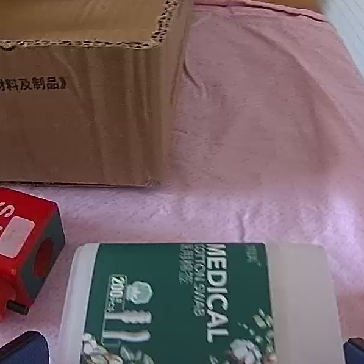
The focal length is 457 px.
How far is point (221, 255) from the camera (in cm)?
14.2
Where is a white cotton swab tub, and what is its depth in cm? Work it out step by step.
Position in the image: (193, 334)
Opposite edges: (57, 345), (341, 343)
Span in the image = √((341 − 57)² + (345 − 343)²) = 284 px
Real span ≈ 8.2 cm
Distance = focal length × real span ÷ span in the image = 457 × 8.2 ÷ 284 = 13.2 cm
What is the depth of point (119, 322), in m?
0.128
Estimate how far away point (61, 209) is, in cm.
20.3
